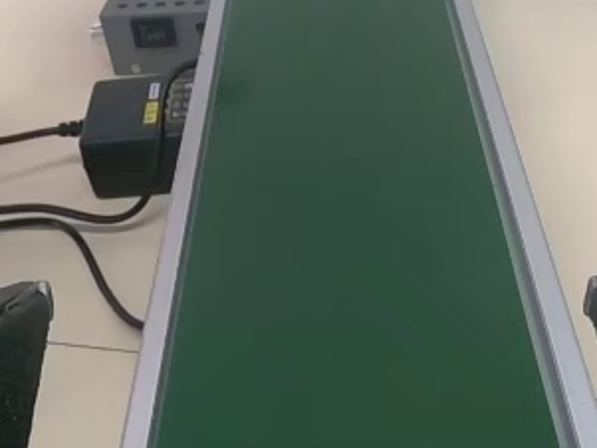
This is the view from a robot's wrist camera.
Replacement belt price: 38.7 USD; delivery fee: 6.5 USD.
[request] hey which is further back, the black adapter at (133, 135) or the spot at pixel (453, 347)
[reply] The black adapter at (133, 135).
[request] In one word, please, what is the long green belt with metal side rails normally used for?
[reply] Transporting
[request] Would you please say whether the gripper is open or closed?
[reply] It is open.
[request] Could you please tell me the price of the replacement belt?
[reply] 38.7 USD
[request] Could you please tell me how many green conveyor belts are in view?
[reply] There is one green conveyor belt.
